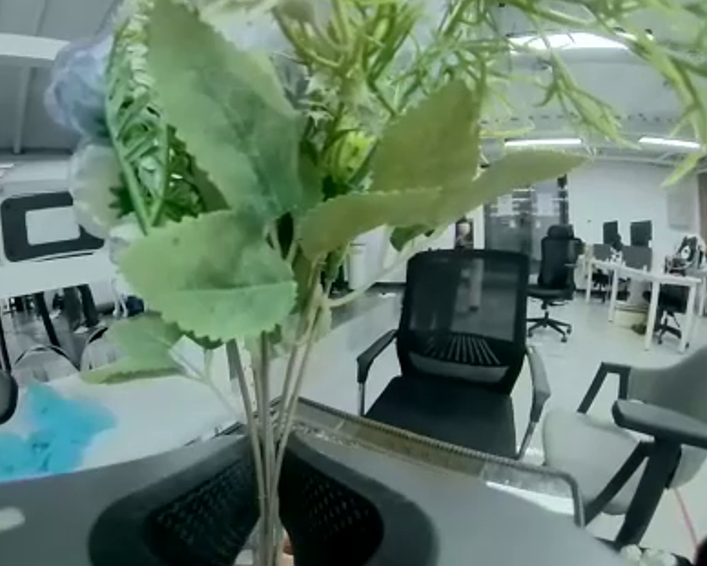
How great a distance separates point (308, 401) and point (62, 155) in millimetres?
1127

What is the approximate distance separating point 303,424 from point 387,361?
6.119 feet

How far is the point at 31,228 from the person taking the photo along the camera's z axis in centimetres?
31.7

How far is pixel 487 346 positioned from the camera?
1.008 meters

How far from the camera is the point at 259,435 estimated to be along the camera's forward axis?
0.086 meters

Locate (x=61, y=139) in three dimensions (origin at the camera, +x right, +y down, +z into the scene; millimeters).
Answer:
(-843, -480, 485)

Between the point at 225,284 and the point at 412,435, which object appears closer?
the point at 225,284

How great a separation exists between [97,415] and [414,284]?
1.148 metres

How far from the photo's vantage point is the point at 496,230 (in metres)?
4.429

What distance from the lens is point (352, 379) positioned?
2.003m

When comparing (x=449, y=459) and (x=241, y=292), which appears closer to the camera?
(x=241, y=292)

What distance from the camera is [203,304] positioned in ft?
0.227

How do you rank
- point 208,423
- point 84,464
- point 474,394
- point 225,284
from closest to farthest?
point 225,284 < point 84,464 < point 208,423 < point 474,394

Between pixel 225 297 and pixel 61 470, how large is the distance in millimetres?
604

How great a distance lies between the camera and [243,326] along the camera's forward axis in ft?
0.242

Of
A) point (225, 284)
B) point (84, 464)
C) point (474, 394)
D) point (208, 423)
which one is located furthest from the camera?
point (474, 394)

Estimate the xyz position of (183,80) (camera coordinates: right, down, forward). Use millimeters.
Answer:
(-44, -60, 59)

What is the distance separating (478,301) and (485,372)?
0.870ft

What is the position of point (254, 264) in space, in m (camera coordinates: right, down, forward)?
(-0.028, -0.006, 0.075)

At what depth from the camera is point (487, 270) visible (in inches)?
41.74

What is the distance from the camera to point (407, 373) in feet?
3.797

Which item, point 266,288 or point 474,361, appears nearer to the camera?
point 266,288

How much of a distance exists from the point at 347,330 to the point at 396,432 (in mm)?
2046
